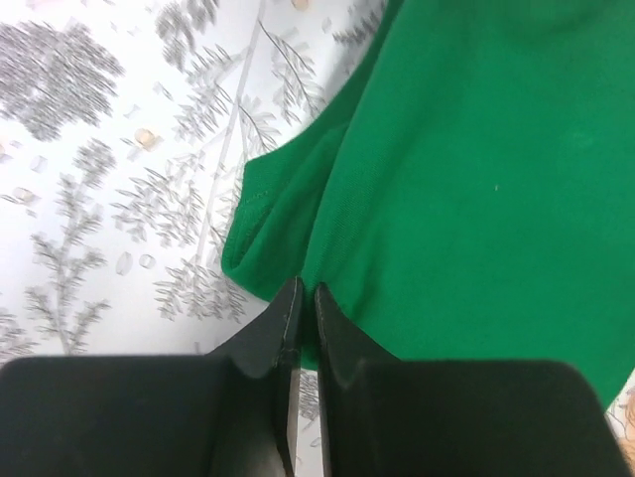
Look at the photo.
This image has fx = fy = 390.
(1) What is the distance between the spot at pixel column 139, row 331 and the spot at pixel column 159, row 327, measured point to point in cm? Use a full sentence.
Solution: The distance from the spot at pixel column 139, row 331 to the spot at pixel column 159, row 327 is 1 cm.
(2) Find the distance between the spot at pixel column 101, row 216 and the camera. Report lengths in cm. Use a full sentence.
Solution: The range from the camera to the spot at pixel column 101, row 216 is 19 cm.
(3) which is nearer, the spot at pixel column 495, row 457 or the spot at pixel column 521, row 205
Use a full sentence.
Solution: Looking at the spot at pixel column 495, row 457 and the spot at pixel column 521, row 205, the camera sits closer to the spot at pixel column 495, row 457.
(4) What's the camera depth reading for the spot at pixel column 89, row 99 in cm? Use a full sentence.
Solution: Relative to the camera, the spot at pixel column 89, row 99 sits at a depth of 19 cm.
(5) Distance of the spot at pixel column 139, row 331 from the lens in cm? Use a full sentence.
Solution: The range from the camera to the spot at pixel column 139, row 331 is 20 cm.
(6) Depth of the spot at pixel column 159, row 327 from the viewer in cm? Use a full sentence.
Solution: The spot at pixel column 159, row 327 appears at a camera distance of 20 cm.
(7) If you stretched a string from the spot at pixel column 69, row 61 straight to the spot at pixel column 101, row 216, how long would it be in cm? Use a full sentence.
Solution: The segment joining the spot at pixel column 69, row 61 and the spot at pixel column 101, row 216 has a length of 8 cm.
